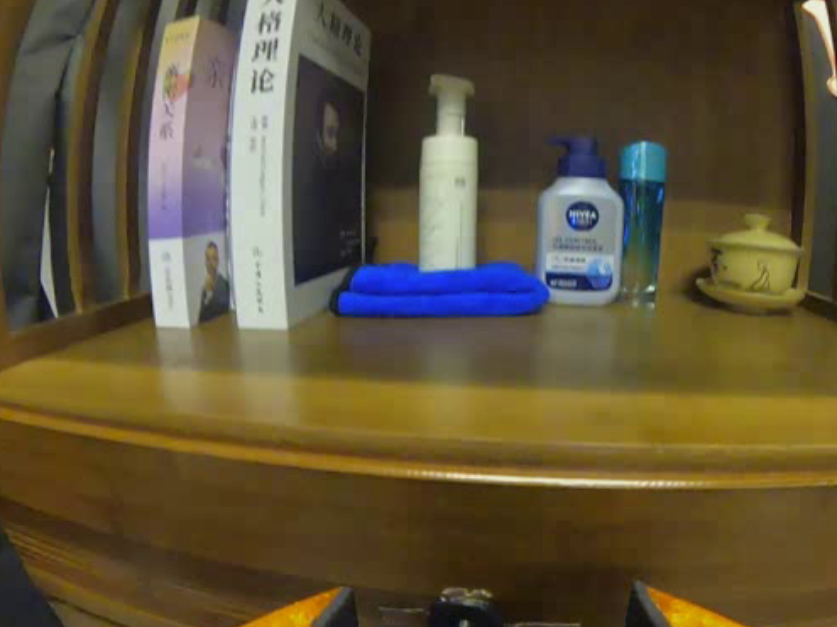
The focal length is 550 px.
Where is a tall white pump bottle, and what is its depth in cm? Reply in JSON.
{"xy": [448, 181], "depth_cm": 38.1}
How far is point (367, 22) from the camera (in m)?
0.414
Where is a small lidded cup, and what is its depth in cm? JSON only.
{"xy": [753, 262], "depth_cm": 36.8}
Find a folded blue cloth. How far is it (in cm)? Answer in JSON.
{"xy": [440, 289], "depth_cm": 33.4}
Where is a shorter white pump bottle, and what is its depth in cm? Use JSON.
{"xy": [580, 228], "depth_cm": 36.4}
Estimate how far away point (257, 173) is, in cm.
27.3
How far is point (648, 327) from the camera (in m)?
0.318
